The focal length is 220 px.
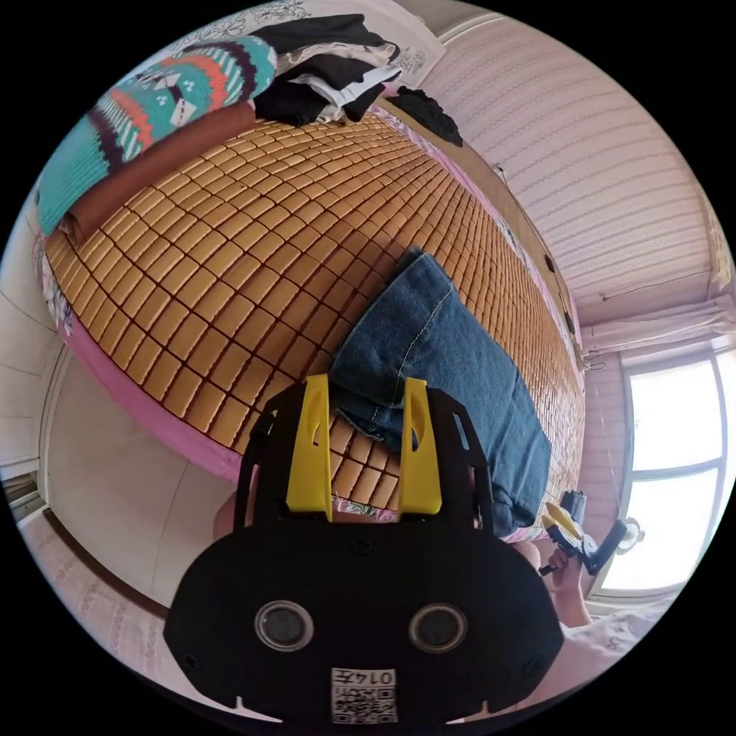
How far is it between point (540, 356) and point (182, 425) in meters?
0.901

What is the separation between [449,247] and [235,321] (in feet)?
1.370

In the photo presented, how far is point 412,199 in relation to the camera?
34.8 centimetres

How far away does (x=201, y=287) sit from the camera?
158 mm

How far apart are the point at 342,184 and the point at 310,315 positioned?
0.790 ft

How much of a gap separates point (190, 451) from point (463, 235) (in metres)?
0.635

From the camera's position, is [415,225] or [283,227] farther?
[415,225]

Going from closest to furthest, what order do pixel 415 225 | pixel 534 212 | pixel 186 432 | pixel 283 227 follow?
pixel 186 432, pixel 283 227, pixel 415 225, pixel 534 212

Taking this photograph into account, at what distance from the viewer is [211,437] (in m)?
0.156

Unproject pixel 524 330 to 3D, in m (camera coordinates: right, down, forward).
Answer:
(0.475, -0.143, 0.569)

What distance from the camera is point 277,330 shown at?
196 millimetres

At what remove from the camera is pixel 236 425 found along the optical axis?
168mm

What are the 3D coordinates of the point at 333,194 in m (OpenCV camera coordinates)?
(-0.056, -0.264, 0.247)

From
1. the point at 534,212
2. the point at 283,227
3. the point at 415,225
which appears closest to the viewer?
the point at 283,227

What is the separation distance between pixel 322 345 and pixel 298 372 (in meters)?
0.038

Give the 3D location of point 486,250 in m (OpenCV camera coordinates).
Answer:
(0.321, -0.353, 0.499)

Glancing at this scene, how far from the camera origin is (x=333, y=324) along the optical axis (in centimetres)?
22.8

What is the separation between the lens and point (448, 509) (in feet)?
0.197

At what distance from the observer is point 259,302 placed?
0.189 meters

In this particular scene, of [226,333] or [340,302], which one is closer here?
[226,333]

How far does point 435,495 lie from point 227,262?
25.3cm

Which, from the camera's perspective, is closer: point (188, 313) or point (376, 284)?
point (188, 313)

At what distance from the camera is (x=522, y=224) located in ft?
2.989
